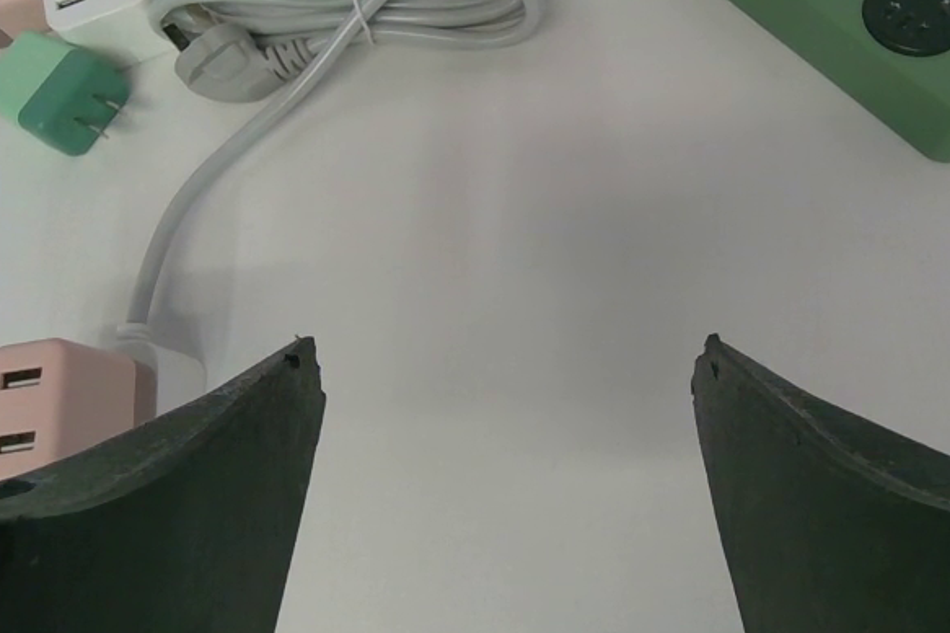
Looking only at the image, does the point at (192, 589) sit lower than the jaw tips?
Yes

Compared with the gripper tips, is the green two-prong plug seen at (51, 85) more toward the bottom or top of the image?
Top

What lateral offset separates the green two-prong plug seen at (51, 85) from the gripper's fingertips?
Left 19.3 cm

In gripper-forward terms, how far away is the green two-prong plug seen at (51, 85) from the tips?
Roughly 16.4 cm

